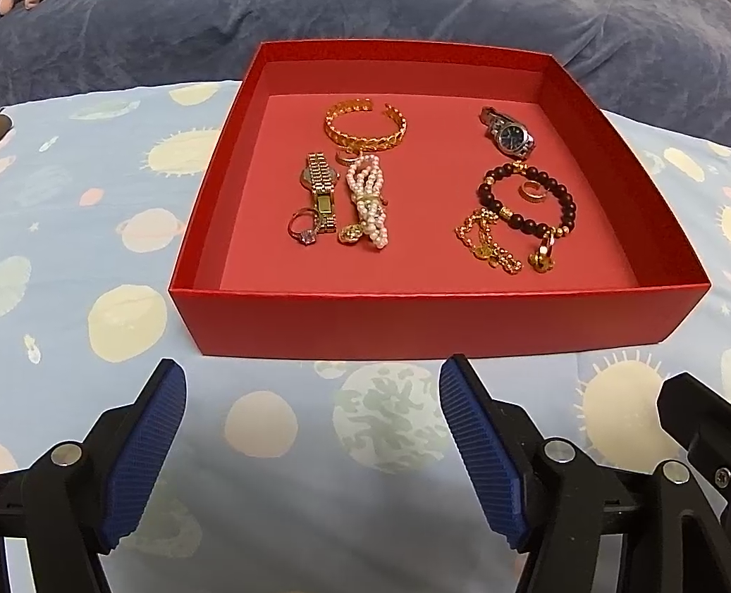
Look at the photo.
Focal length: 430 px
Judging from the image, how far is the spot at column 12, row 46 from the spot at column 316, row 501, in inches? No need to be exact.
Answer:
Around 43in
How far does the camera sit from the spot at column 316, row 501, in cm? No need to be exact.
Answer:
Around 15cm
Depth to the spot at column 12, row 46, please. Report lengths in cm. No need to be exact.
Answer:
Around 61cm
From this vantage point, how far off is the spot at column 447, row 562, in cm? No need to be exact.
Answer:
Around 14cm
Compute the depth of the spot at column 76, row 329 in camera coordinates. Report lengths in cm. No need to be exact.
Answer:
Around 19cm
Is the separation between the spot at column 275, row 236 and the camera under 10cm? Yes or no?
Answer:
No
